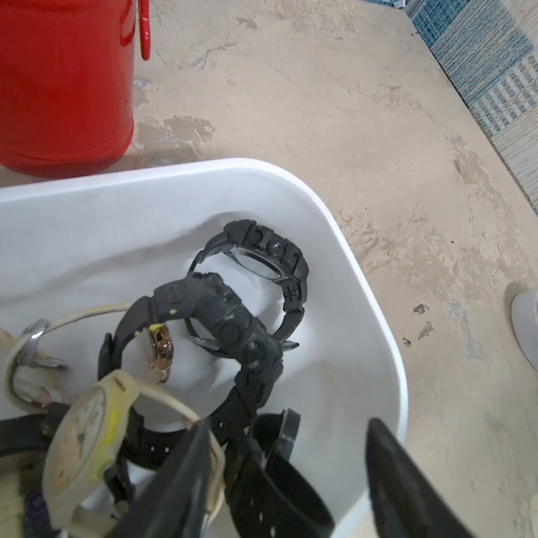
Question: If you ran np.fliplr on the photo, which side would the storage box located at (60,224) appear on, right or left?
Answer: right

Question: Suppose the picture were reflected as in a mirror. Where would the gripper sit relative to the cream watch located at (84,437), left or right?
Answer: left

